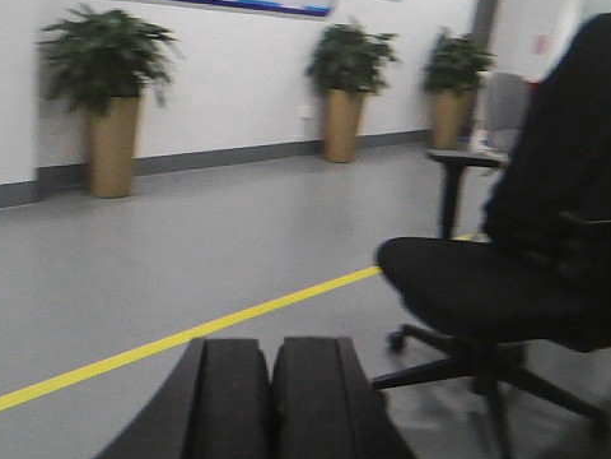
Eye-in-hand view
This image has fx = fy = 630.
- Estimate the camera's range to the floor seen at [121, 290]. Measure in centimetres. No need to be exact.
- 226 cm
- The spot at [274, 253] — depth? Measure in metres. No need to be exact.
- 2.79 m
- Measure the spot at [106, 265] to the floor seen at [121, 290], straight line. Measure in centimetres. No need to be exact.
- 22 cm
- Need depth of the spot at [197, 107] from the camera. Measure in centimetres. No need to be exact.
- 370 cm
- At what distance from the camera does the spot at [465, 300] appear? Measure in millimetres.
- 1389 mm
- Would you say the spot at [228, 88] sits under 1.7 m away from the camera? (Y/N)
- N
